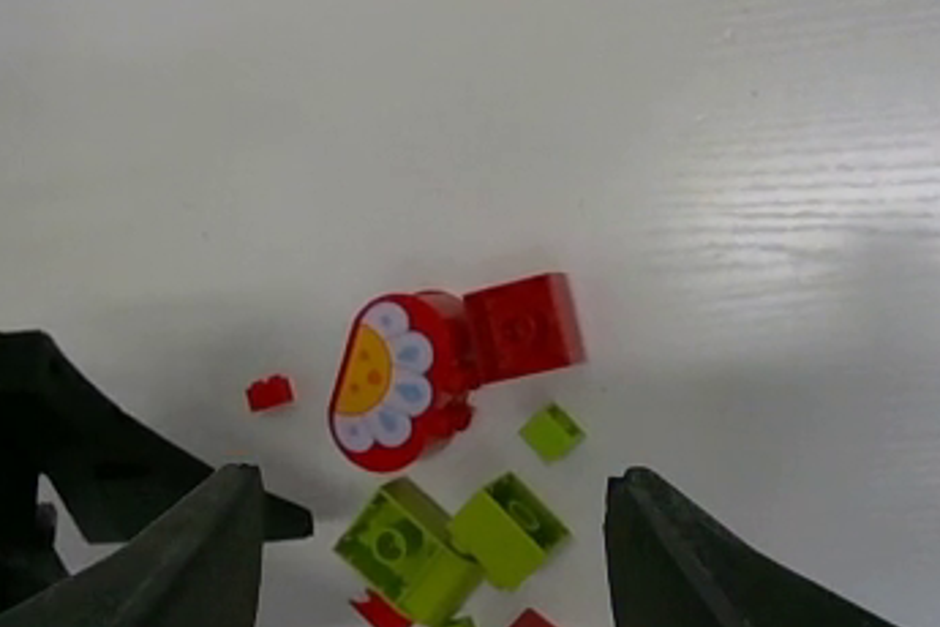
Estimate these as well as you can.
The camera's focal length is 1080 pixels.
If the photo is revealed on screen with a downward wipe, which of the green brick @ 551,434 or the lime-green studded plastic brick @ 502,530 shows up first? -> the green brick
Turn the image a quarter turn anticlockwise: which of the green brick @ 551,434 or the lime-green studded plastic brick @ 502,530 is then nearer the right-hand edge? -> the lime-green studded plastic brick
